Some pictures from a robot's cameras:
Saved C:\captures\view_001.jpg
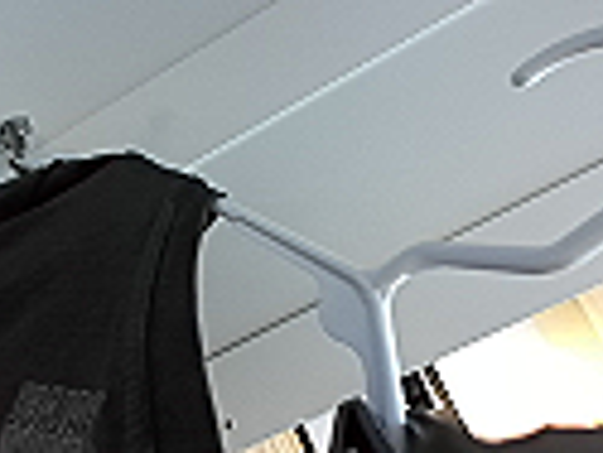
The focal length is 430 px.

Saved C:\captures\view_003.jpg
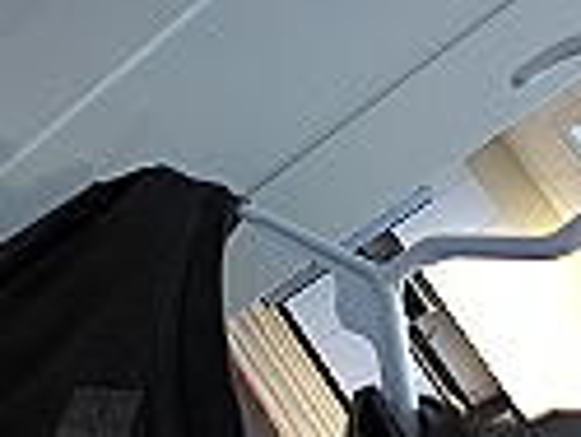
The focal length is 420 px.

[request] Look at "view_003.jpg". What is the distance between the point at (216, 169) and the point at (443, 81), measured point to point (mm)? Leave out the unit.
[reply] 243
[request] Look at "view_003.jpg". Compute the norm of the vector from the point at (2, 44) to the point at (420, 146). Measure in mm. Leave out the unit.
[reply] 440
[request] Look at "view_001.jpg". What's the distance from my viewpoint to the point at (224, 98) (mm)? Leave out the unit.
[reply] 426
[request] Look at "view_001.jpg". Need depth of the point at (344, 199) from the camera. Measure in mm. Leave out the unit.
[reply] 413
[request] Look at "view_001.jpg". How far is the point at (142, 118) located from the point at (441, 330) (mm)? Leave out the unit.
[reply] 356
